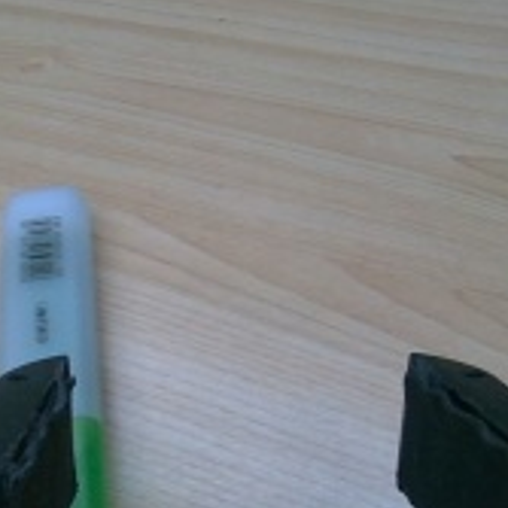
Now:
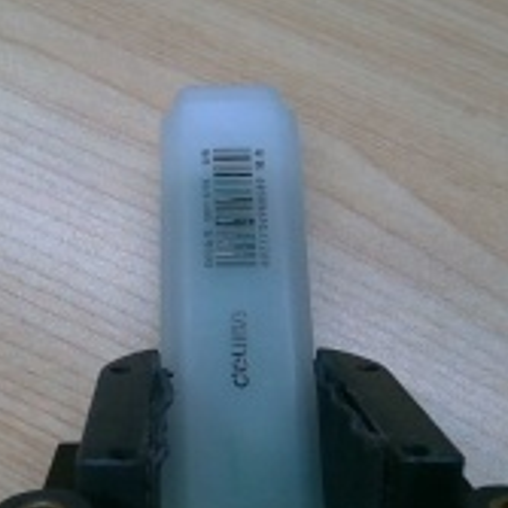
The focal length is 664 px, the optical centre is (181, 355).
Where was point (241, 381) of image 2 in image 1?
[42, 340]
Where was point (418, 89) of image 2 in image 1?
[183, 179]
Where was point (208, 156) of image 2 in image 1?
[24, 224]
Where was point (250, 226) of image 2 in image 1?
[50, 257]
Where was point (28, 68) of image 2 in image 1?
out of view
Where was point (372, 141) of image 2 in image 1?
[152, 212]
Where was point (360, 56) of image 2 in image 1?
[144, 165]
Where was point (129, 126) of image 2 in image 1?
out of view
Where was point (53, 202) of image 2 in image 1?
out of view
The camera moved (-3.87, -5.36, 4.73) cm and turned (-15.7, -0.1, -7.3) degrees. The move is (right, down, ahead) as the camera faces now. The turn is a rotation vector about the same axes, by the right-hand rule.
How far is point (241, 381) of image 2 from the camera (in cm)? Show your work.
In image 1: (42, 340)
Lens distortion: small
Without the rotation = (42, 340) rotated by (15.7, 0.1, 7.3) degrees = (52, 134)
Disparity in y = 134 - 381 = -247 px
Pixels from centre = 134 - 355 = -221 px
Depth = (focal length * move down - pixels from centre * move ahead) / disparity = (664 * (-5.36) - (-221) * 4.73) / (-247) = (-3559.04 - (-1045.33)) / (-247) = -2513.71 / (-247) = 10.2 cm
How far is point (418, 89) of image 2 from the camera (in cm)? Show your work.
In image 1: (183, 179)
Lens distortion: small
Without the rotation = (183, 179) rotated by (15.7, 0.1, 7.3) degrees = (222, -34)
Disparity in x = 222 - 418 = -196 px
Pixels from centre = 222 - 181 = 41 px
Depth = (focal length * move right - pixels from centre * move ahead) / disparity = (664 * (-3.87) - 41 * 4.73) / (-196) = (-2569.68 - 193.93) / (-196) = -2763.61 / (-196) = 14.1 cm
